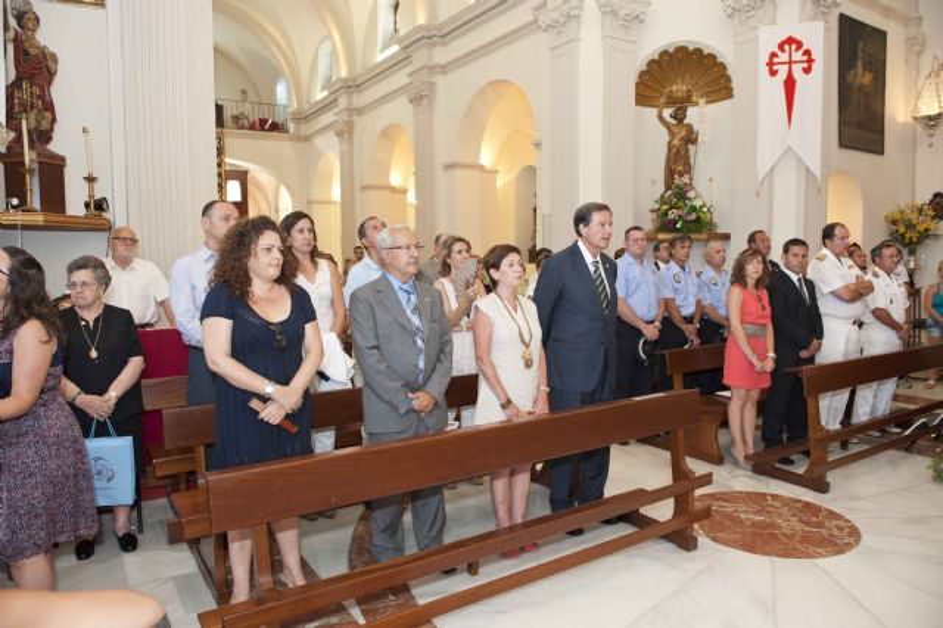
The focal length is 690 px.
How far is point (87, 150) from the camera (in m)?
5.21
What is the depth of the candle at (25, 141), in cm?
457.2
